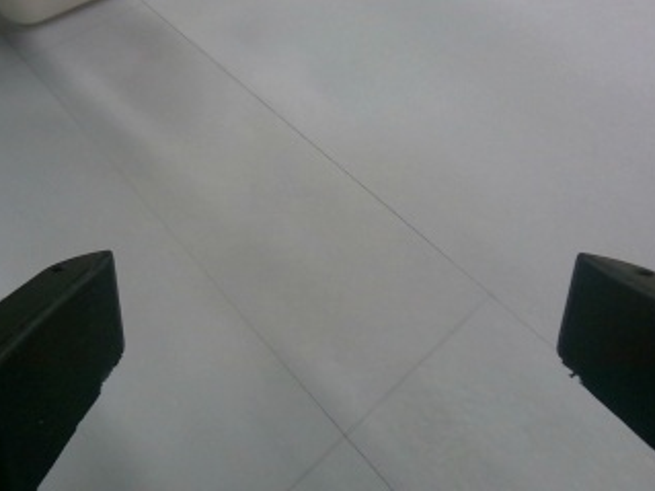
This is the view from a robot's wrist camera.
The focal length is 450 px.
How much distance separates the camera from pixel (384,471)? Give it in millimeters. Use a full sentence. The distance between the lens and pixel (384,471) is 174 millimeters.
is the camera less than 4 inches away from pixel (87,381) Yes.
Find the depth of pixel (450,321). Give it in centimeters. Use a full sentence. In this image, the depth of pixel (450,321) is roughly 20 centimeters.
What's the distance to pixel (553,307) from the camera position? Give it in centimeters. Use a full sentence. The z-distance from the camera to pixel (553,307) is 21 centimeters.
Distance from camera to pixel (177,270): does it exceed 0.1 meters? Yes.
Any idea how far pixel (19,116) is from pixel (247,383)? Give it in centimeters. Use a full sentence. The vector from pixel (19,116) to pixel (247,383) has a length of 22 centimeters.
